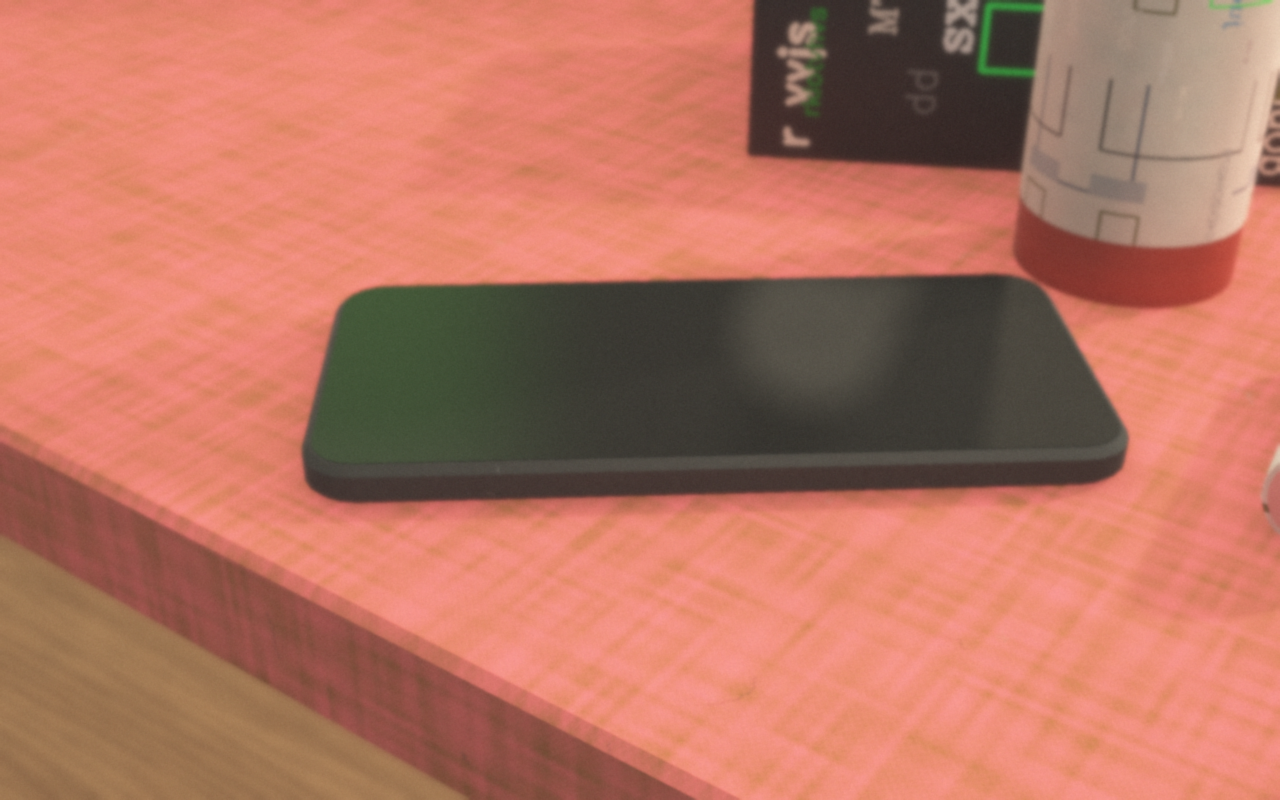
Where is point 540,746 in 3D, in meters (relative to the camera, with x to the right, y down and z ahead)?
(-0.015, 0.053, 0.242)

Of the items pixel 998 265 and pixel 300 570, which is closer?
pixel 300 570

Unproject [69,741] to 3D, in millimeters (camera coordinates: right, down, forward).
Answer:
(-522, 312, 1456)

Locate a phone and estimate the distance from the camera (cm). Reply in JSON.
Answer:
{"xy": [704, 389], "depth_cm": 30.2}

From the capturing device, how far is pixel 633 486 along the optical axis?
283 mm

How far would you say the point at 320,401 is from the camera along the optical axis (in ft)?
0.98

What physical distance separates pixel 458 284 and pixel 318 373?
37mm

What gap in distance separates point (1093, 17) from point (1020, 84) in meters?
0.08

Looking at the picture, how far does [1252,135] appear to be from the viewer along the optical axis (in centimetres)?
33.4

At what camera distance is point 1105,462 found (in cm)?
28.6

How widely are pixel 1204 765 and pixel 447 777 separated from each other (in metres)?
0.12

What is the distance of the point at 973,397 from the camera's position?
30.0cm

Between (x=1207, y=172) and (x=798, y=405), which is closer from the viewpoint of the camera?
(x=798, y=405)

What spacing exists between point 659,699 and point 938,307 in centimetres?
12.6

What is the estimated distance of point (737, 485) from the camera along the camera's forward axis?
28.4cm

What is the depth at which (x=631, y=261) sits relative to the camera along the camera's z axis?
36.8 centimetres

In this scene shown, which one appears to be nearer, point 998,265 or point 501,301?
point 501,301

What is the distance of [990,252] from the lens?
37.2 centimetres
